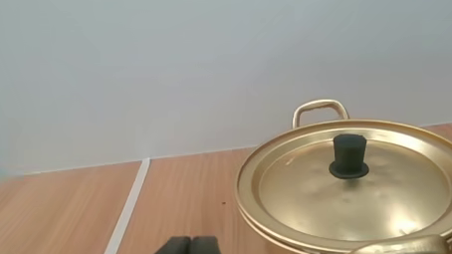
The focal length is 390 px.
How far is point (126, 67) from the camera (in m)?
0.45
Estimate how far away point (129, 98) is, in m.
0.47
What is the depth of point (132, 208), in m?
0.42
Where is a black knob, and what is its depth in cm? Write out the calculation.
Position in the image: (349, 154)
Endpoints: (348, 133), (348, 178)
Span in pixels = 178 - 133 = 45 px
True span ≈ 3.2 cm
Depth = focal length · true span / span in pixels = 390 · 3.2 / 45 = 27.7 cm
